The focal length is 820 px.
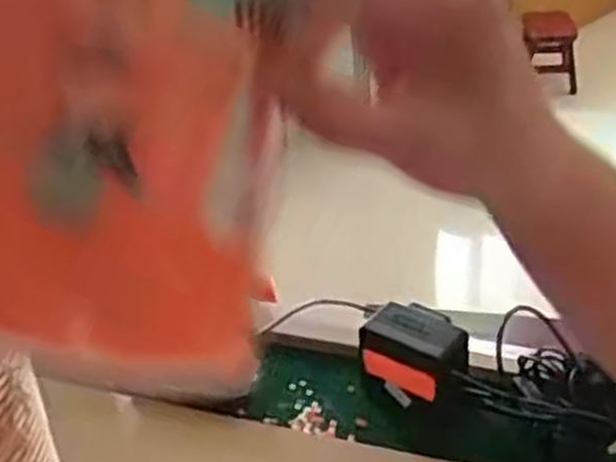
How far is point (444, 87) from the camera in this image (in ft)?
0.860

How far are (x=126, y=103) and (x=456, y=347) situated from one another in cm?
46.2

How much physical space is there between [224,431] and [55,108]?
448 millimetres

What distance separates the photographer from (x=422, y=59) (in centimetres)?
26.1

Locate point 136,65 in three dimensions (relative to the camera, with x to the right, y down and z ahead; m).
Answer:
(-0.047, -0.046, 0.222)

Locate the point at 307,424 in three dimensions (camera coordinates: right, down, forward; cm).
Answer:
(-0.1, 15.8, 66.9)

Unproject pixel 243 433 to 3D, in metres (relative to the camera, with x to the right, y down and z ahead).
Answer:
(-0.050, 0.156, 0.627)

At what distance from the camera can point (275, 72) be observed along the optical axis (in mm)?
246

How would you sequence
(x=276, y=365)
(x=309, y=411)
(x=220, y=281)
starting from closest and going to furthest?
(x=220, y=281), (x=309, y=411), (x=276, y=365)

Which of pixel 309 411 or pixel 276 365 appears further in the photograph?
pixel 276 365

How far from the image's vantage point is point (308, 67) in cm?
24.7

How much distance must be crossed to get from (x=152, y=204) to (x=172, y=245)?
1.4cm

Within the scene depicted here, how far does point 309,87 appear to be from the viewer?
9.82 inches

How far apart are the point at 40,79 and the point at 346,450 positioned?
46.6cm

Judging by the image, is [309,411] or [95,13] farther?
[309,411]

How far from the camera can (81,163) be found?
218 millimetres

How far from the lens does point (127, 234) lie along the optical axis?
22.3 cm

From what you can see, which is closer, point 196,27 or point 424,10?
point 196,27

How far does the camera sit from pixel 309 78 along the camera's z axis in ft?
0.815

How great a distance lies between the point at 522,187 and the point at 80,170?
149 millimetres

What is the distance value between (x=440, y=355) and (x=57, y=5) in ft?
1.559

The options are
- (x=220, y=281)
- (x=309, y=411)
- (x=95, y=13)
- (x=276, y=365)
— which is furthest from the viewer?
(x=276, y=365)

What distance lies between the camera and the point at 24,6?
0.704ft
